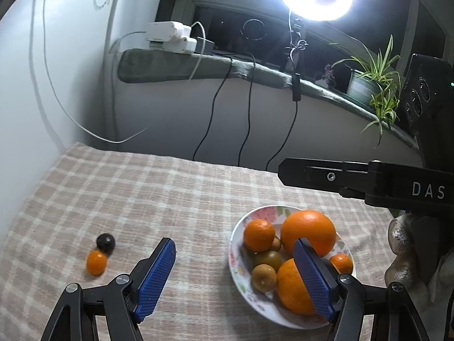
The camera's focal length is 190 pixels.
Q1. If this photo were rotated 180 degrees, would the dark round fruit at (106, 243) end up left of centre?
A: no B: yes
A1. A: no

Q2. After rotating this photo by 360 degrees, is the mandarin at (259, 234) to the left or right of the white power strip?
A: right B: left
A2. A: right

Q3. If the wrist camera were aimed at the greenish-brown fruit at (267, 258), which way should it pan to aim at the small orange fruit at (95, 263), right or left?
A: right B: left
A3. B: left

Q4. Would a robot be mistaken if it reported that the mandarin at (259, 234) appears right of the small orange fruit at (95, 263) in the camera image?
A: no B: yes
A4. A: no

Q5. If the mandarin at (259, 234) and the white power strip were towed in a line straight toward the camera, would the mandarin at (259, 234) be in front?
A: yes B: no
A5. A: yes

